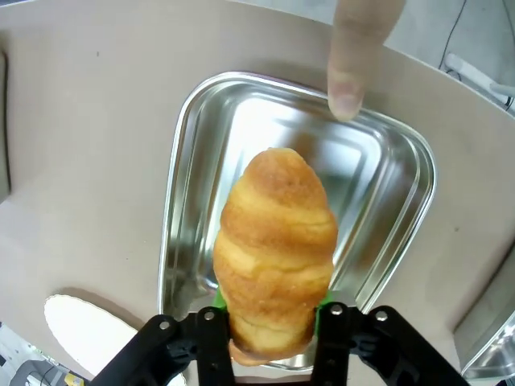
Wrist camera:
> Which of these is closer to the viewer: the container or the bread?
the bread
> is the bread thinner than 20mm across
Reply YES or NO.
NO
> Find the real distance, not the image one, between the container at (187, 145) and the bread at (275, 242).
70mm
